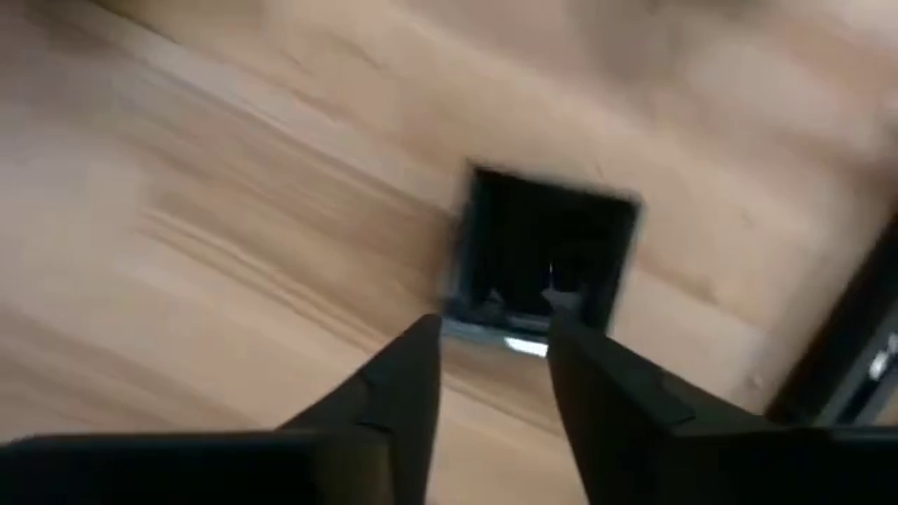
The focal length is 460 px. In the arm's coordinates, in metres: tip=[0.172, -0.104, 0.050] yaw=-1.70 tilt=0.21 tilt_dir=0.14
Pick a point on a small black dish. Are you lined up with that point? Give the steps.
Small black dish: pixel (543, 232)
Where the gripper would land: (494, 275)
Gap right in the picture: about 0.018 m
Gap up in the picture: about 0.016 m
Picture right, in the arm's axes = (cos(yaw), sin(yaw)) = (cos(-1.70), sin(-1.70)) = (-0.129, -0.992)
Picture up, in the arm's axes = (-sin(yaw), cos(yaw)) = (0.992, -0.129)
Move = gap right * picture right + gap up * picture up = 0.018 * (-0.129, -0.992) + 0.016 * (0.992, -0.129) = (0.014, -0.020) m
Goal = tip + move = (0.172, -0.104) + (0.014, -0.020) = (0.186, -0.124) m
Distance to move = sqrt(0.014^2 + (-0.020)^2) = 0.024 m
Lined up (within 0.02 m)? 0.024 >= 0.02, so no
